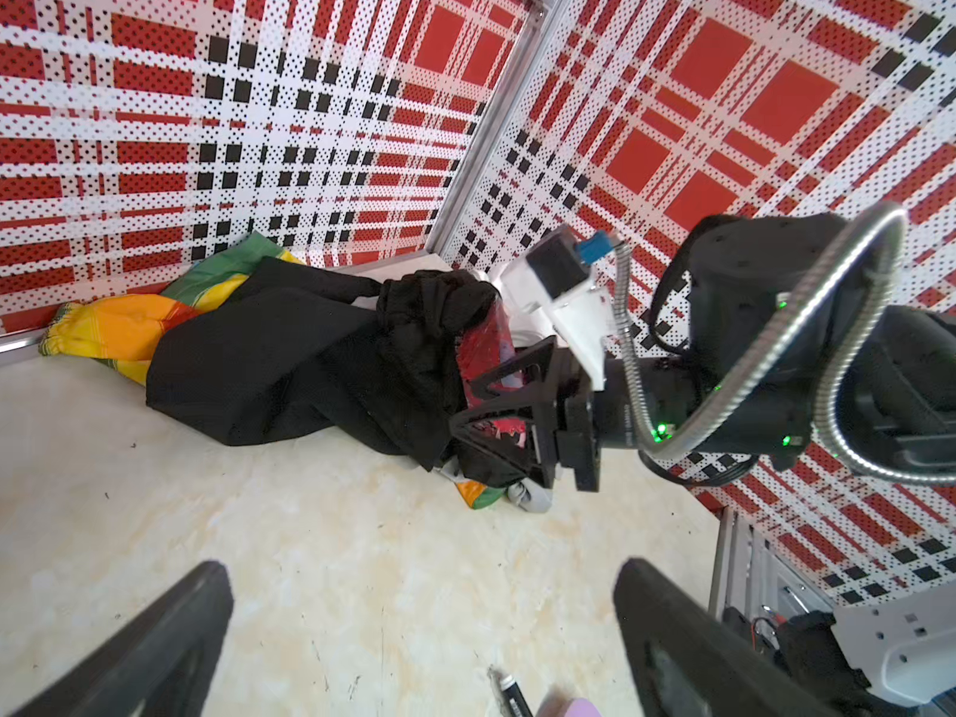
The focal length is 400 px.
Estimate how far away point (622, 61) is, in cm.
62.6
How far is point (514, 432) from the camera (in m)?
0.30
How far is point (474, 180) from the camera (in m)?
0.82
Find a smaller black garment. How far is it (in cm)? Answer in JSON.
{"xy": [284, 364], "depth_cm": 41.7}
